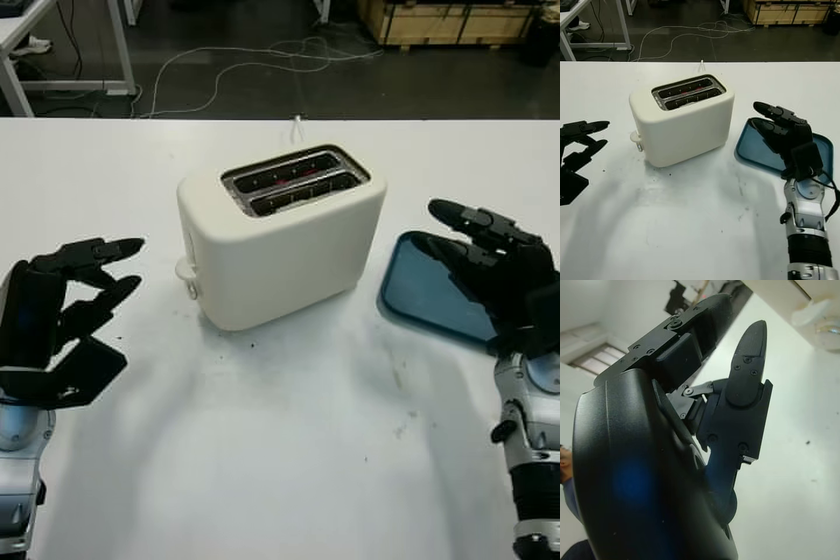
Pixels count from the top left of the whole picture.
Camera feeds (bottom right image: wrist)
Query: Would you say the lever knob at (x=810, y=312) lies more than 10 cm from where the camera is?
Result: Yep.
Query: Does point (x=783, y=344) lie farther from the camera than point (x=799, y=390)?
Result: Yep.
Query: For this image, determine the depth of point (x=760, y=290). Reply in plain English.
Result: It's roughly 16.3 cm from the lens.
